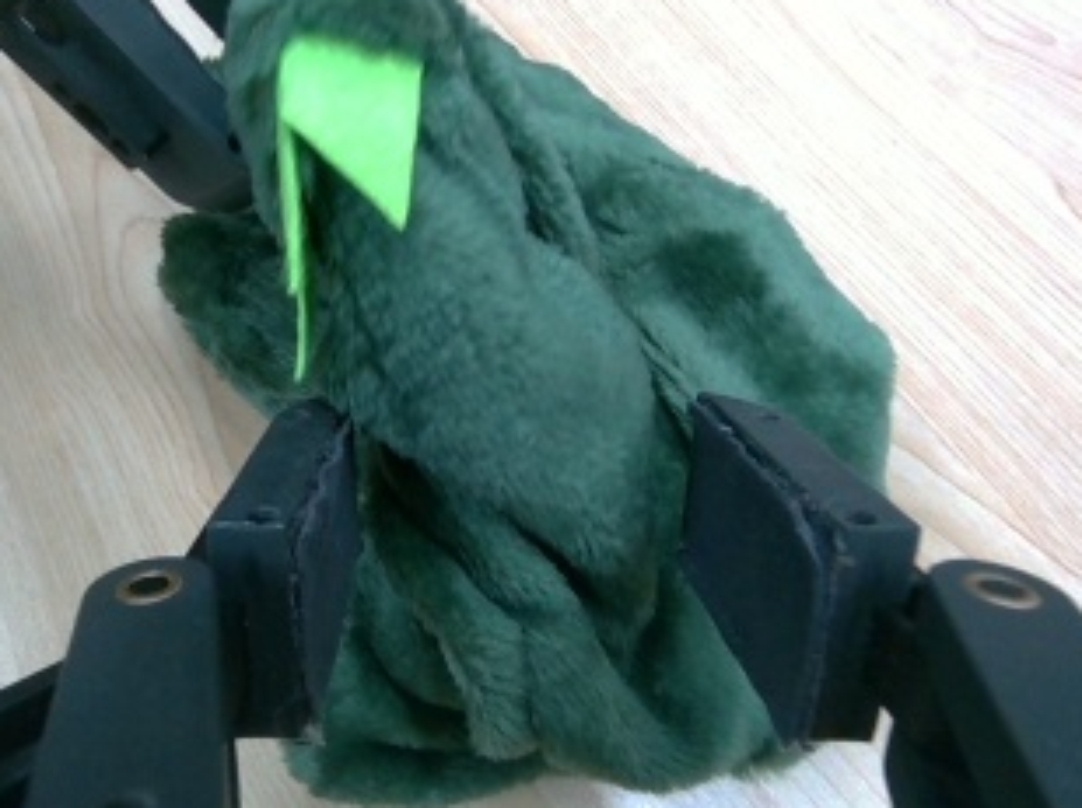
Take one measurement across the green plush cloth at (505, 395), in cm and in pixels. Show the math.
Physical span ≈ 11.8 cm
Endpoints: (253, 395), (891, 395)
Span in the image = 891 − 253 = 638 px
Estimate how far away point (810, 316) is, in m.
0.132
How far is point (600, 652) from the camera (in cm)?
10.2
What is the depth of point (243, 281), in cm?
15.9
